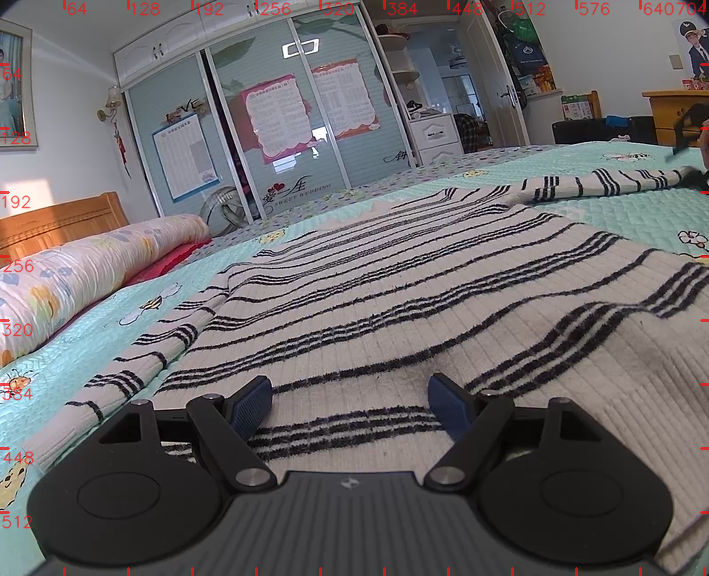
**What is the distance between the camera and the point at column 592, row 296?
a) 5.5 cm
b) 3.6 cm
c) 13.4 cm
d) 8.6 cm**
c

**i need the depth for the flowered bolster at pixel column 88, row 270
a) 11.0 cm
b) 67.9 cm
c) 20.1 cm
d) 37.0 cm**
b

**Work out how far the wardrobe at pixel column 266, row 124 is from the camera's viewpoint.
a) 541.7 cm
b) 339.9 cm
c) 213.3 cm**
c

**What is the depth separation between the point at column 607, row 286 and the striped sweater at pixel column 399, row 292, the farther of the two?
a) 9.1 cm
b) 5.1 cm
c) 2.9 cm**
a

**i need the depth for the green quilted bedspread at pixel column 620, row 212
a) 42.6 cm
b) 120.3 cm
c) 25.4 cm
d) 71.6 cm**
c

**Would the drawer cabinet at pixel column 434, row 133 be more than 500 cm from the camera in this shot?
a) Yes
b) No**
b

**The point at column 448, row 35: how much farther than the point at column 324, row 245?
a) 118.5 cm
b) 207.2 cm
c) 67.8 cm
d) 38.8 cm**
b

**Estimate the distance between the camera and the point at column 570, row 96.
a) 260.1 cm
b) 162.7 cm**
b

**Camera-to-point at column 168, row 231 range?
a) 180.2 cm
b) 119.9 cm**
b

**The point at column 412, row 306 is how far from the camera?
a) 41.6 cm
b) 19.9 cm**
b

